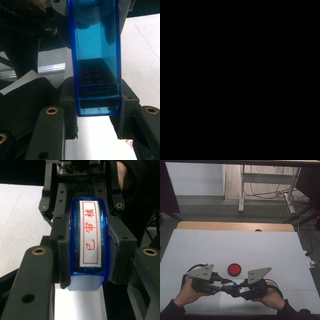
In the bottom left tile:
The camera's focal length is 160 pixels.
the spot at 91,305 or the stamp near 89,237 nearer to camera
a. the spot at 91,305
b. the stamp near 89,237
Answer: b. the stamp near 89,237
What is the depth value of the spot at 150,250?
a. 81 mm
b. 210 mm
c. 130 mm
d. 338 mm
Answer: a. 81 mm
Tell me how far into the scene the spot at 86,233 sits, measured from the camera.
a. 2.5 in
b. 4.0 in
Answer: b. 4.0 in
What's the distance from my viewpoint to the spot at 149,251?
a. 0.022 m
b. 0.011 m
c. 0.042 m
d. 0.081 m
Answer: d. 0.081 m
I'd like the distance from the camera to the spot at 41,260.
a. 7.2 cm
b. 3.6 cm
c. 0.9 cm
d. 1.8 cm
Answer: a. 7.2 cm
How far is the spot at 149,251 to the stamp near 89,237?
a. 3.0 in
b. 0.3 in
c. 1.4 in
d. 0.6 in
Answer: c. 1.4 in
